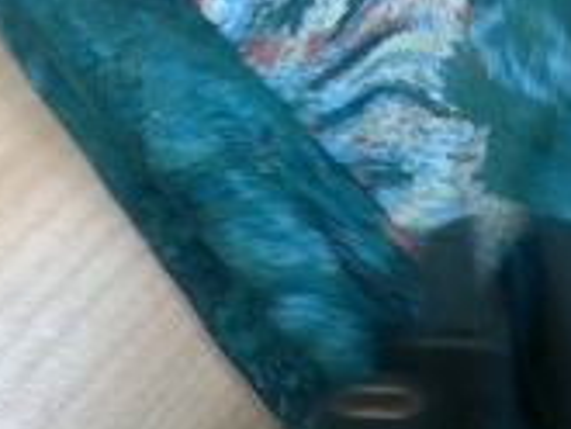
**Is the spot at pixel (264, 278) nearer the camera than the spot at pixel (385, 1) is?**
Yes.

**Guess how far the spot at pixel (551, 36) is from the lens.**
Roughly 0.112m.

**What's the camera's distance to the spot at pixel (545, 105)?**
Roughly 0.103m.

**Give the depth of the spot at pixel (233, 15) relative to the camera.**
Roughly 0.115m.

**Pick the farther one: the spot at pixel (365, 212) or the spot at pixel (143, 313).**
The spot at pixel (143, 313).

